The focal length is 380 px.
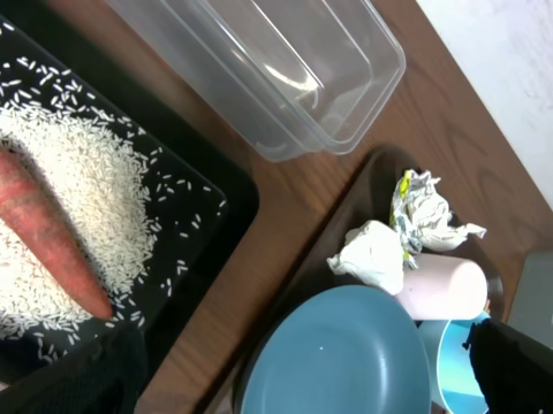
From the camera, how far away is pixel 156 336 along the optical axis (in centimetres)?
27.5

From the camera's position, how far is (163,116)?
0.28m

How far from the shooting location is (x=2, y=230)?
0.24 meters

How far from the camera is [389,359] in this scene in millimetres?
370

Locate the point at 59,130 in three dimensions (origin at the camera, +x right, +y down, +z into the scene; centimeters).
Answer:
(-14.9, -5.3, 26.8)

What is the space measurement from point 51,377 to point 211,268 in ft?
0.71

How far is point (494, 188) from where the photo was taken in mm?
539

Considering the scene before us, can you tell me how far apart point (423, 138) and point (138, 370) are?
0.46 m

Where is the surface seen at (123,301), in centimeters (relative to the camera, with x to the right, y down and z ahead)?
(-10.8, 6.8, 27.5)

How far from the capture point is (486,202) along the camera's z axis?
1.722 ft

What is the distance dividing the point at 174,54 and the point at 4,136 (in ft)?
0.42

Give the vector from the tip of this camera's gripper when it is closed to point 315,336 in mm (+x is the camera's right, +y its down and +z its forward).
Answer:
(29, 85, 246)

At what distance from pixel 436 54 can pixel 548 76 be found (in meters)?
0.15

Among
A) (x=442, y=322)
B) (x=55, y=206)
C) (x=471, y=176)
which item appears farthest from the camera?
(x=471, y=176)

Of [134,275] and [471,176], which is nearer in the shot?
[134,275]

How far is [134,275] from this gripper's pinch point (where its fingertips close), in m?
0.22

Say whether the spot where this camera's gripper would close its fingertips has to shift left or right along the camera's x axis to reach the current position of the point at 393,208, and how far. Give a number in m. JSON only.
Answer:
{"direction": "right", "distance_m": 0.105}

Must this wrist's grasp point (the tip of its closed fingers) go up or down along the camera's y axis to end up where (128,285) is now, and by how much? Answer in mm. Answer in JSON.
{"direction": "down", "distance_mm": 23}

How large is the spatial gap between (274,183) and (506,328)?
0.28 metres

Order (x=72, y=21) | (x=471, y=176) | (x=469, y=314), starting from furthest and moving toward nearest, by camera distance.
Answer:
(x=471, y=176), (x=469, y=314), (x=72, y=21)

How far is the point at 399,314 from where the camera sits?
0.35m

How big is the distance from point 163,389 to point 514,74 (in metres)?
0.56

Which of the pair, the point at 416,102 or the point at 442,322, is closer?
the point at 442,322

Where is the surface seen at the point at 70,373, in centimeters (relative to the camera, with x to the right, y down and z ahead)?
(-3.7, 3.0, 7.0)

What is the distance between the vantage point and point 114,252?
0.903 feet

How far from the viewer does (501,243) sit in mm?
532
